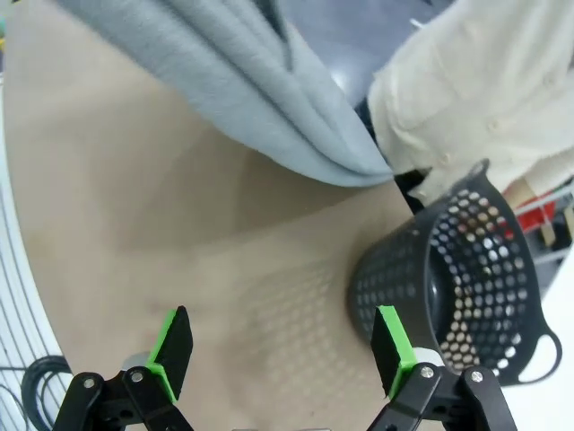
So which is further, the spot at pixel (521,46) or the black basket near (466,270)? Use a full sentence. Seen from the camera, of the spot at pixel (521,46) and the black basket near (466,270) the further one is the black basket near (466,270).
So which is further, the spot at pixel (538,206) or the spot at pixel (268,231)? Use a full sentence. Seen from the camera, of the spot at pixel (538,206) and the spot at pixel (268,231) the further one is the spot at pixel (538,206).
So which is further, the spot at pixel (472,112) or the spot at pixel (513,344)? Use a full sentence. Seen from the camera, of the spot at pixel (472,112) and the spot at pixel (513,344) the further one is the spot at pixel (472,112).
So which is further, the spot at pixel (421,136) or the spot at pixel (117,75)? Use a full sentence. Seen from the camera, of the spot at pixel (421,136) and the spot at pixel (117,75) the further one is the spot at pixel (421,136).
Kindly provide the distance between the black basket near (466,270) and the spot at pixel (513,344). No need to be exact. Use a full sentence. The distance of the black basket near (466,270) from the spot at pixel (513,344) is about 15 cm.
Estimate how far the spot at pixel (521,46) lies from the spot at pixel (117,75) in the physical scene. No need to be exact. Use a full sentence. The estimated distance from the spot at pixel (521,46) to the spot at pixel (117,75) is 61 cm.
